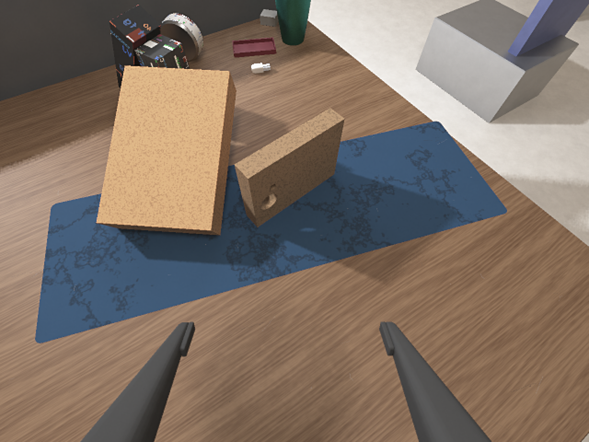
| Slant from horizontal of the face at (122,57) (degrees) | 90 |
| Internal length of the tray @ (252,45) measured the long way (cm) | 9.0 |
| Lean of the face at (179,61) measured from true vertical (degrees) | 0 |
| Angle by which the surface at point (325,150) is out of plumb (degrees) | 0 |
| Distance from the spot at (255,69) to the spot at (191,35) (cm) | 13.9 |
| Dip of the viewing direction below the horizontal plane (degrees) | 60 |
